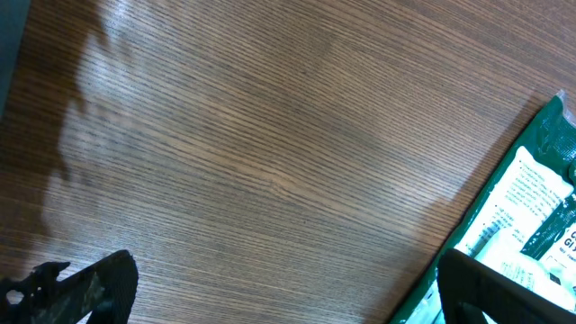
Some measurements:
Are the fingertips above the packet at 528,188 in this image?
No.
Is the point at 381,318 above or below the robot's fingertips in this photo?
Below.
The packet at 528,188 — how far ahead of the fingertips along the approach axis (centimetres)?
10.1 cm.
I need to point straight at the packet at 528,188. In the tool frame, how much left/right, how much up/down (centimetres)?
16.6 cm to the right and 3.2 cm down.
